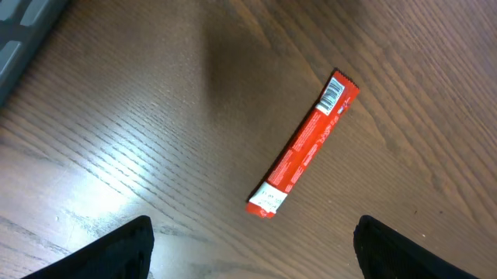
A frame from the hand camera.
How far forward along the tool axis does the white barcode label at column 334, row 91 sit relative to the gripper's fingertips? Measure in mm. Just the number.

158

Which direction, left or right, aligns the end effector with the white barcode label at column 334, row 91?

right

